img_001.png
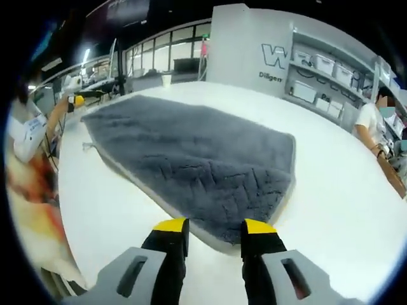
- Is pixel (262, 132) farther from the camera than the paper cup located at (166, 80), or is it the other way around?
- The paper cup located at (166, 80)
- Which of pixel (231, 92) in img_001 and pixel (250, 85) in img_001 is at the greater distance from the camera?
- Pixel (250, 85) in img_001
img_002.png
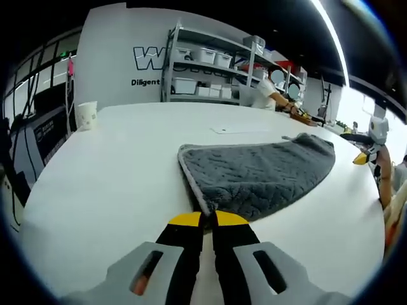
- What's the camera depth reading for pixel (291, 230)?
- 0.115 m
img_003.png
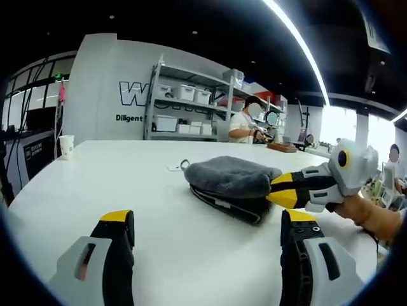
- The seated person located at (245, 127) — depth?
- 1.587 m
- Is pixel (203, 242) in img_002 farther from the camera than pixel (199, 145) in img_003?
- No
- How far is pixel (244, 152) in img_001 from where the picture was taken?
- 0.221 m
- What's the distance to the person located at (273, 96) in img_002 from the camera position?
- 1.373 m
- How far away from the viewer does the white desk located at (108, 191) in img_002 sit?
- 0.137 m
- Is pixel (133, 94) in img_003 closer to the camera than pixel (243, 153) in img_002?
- No
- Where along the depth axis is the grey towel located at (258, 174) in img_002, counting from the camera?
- 0.195 m
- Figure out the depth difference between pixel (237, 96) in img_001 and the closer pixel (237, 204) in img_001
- 0.503 m
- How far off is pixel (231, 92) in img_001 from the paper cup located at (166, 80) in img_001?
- 0.463 m
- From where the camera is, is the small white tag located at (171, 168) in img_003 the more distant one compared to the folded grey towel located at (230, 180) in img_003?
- Yes
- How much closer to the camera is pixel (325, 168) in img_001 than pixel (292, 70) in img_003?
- 2.394 m
